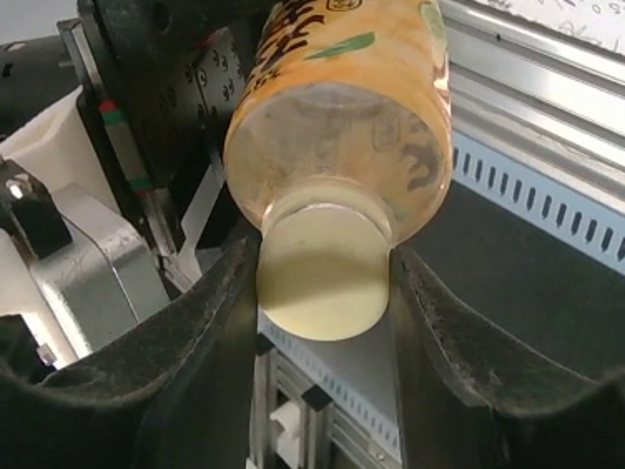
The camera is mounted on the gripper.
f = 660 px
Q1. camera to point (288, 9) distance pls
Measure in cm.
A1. 20.9

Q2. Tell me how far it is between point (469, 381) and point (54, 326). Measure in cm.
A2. 11.2

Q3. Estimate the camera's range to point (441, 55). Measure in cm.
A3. 19.7

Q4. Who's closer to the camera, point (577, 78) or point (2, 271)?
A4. point (2, 271)

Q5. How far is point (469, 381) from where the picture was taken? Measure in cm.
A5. 7.5

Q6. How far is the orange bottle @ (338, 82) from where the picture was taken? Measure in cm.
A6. 15.8

